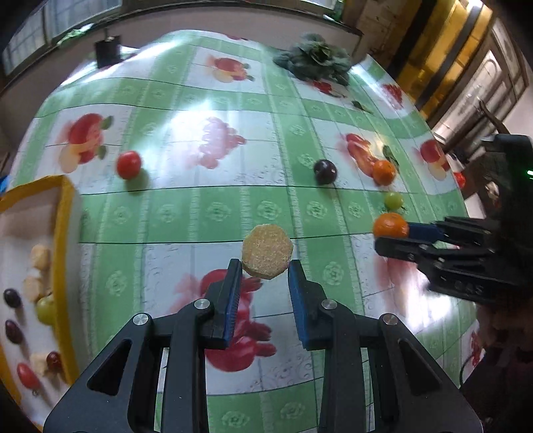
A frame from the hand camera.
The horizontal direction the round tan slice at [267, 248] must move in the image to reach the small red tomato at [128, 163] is left.
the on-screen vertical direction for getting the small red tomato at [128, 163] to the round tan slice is down
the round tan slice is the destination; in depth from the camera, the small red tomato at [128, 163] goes closer
